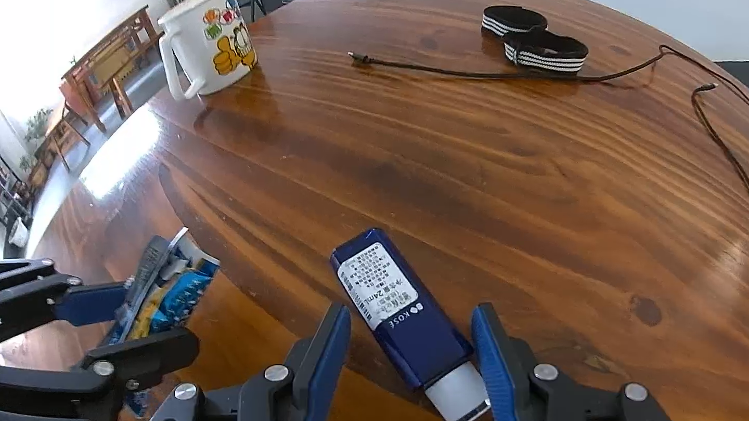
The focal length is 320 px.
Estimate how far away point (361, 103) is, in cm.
22.1
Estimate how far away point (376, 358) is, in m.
0.129
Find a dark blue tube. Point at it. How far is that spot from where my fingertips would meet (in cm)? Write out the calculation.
Where the fingertips would meet: at (412, 319), depth ≈ 12.9 cm
Dark blue tube: at (385, 297), depth ≈ 12.0 cm
Forward = object depth - fingertip depth = 12.0 - 12.9 = -0.9 cm
Right of the fingertips ≈ -1.0 cm
Down from the fingertips ≈ -1.1 cm
Distance = √(forward² + right² + down²) = √((-0.9)² + (-1.0)² + (-1.1)²) = 1.7 cm
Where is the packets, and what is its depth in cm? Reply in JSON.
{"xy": [172, 286], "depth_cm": 10.4}
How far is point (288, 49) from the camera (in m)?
0.293
